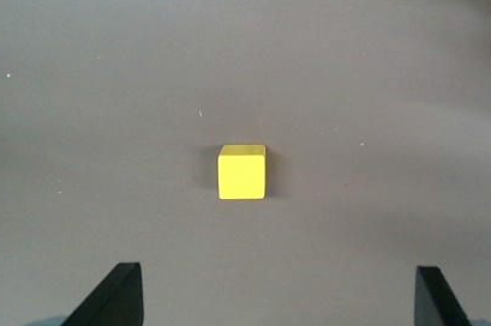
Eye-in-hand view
Query: Checking: how far is the block from my camera right now?
Options: 23.5 centimeters | 11.0 centimeters | 50.2 centimeters
Result: 50.2 centimeters
Query: Quick check: width of the block?
Options: 2.5 centimeters | 0.6 centimeters | 5.3 centimeters | 1.2 centimeters
Result: 5.3 centimeters
